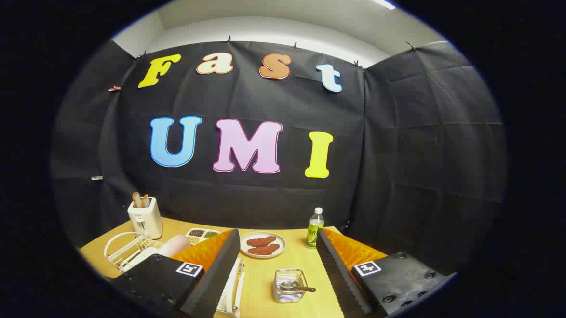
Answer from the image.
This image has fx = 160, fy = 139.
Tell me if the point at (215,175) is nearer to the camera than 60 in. Yes.
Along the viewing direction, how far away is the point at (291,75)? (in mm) I'd estimate 836 mm.
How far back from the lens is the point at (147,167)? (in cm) Depth: 62.5 cm.
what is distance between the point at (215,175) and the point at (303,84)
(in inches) 30.6 in or so.
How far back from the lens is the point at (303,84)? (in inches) Close to 33.7 in.
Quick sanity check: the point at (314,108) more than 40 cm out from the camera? Yes.
